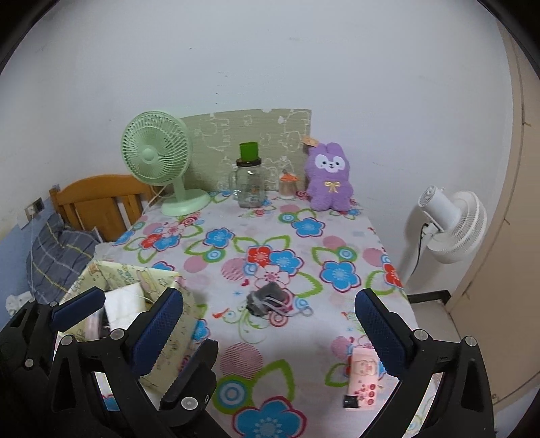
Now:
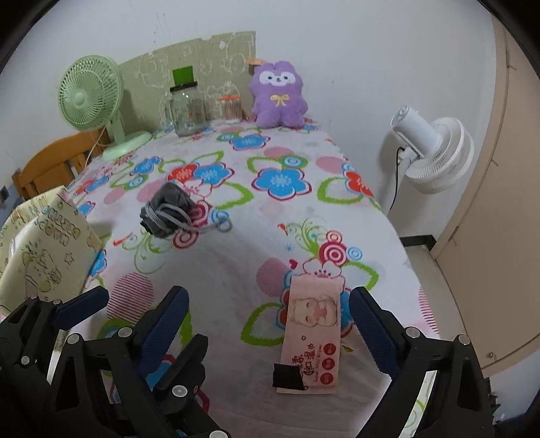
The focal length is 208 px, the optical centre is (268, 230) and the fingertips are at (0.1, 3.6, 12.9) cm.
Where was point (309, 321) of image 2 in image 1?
[362, 372]
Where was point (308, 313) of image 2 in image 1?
[362, 368]
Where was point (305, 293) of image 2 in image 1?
[360, 357]
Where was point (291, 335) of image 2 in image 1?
[353, 380]
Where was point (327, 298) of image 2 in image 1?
[372, 360]
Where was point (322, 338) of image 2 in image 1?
[369, 381]
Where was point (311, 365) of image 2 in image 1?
[363, 395]
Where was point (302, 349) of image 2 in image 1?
[358, 387]
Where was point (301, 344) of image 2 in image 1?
[358, 384]
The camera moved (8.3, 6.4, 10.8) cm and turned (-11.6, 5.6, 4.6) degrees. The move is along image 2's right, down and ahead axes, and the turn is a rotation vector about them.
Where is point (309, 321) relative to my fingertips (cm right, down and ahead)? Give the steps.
Match in image 1: (362, 372)
Lens distortion: too large to triangulate
Depth by eye ≈ 13.6 cm
Right of the camera ≈ 2.9 cm
Down from the camera ≈ 6.4 cm
Offset = (right, down, depth) − fingertips = (2.9, 6.4, 13.6) − (0.1, 3.6, 12.9) = (2.8, 2.8, 0.7) cm
Would closing now pinch that exact spot? no
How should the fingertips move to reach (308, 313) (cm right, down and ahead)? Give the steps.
Match in image 1: (362, 368)
Lens distortion: too large to triangulate
Depth by eye ≈ 14.0 cm
Right of the camera ≈ 2.9 cm
Down from the camera ≈ 5.9 cm
Offset = (right, down, depth) − fingertips = (2.9, 5.9, 14.0) − (0.1, 3.6, 12.9) = (2.8, 2.3, 1.1) cm
Would closing now pinch that exact spot? no
